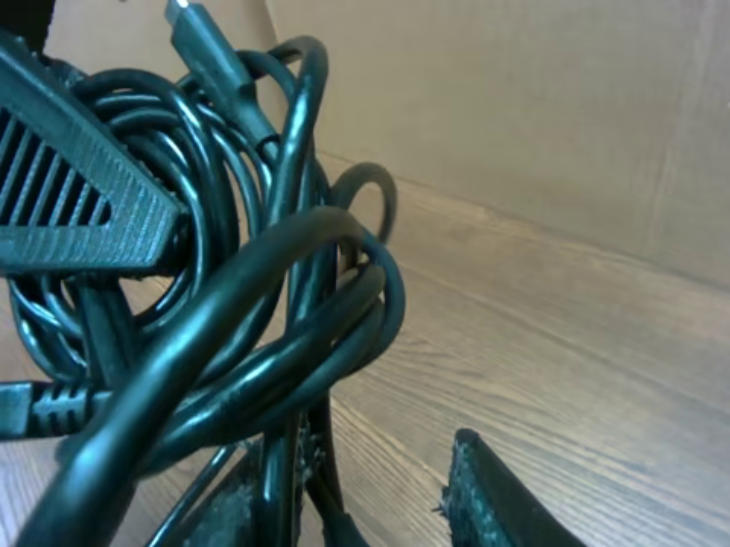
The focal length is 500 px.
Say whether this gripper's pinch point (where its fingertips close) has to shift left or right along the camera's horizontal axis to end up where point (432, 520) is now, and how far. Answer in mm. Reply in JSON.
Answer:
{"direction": "right", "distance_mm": 61}

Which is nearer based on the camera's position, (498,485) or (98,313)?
(498,485)

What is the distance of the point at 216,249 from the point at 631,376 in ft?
1.72

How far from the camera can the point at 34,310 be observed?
12.3 cm

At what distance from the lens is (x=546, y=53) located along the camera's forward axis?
21.46 inches

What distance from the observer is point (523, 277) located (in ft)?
2.12

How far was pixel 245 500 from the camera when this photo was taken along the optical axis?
0.213ft

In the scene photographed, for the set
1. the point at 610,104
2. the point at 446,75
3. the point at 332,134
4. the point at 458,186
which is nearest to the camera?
the point at 610,104

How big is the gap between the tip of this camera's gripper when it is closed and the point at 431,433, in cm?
45.3

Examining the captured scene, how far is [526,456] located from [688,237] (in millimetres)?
320

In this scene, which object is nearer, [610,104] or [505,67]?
[610,104]

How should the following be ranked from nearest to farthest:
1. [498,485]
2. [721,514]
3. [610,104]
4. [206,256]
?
[498,485] < [206,256] < [721,514] < [610,104]

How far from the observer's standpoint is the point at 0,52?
113 millimetres

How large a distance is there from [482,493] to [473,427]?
0.47 meters

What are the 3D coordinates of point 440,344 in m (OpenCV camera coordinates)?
(0.093, 0.086, 0.601)

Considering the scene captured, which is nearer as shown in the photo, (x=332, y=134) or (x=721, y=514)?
(x=721, y=514)

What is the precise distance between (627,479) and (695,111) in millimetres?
361

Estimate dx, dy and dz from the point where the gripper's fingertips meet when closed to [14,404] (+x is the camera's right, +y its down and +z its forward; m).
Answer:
(-0.077, -0.007, 0.010)

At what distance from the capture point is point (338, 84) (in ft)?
2.75

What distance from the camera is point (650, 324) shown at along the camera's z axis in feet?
1.81

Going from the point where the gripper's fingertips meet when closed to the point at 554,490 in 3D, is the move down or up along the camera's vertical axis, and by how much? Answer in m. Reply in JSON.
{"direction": "down", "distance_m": 0.168}

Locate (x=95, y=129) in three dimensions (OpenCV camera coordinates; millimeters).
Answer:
(-61, -33, 113)

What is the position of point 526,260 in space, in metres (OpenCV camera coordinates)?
(0.221, -0.018, 0.664)

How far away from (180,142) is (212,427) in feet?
0.23

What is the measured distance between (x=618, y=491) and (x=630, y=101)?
0.39 metres

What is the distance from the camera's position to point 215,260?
4.45 inches

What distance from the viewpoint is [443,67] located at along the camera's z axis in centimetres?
66.0
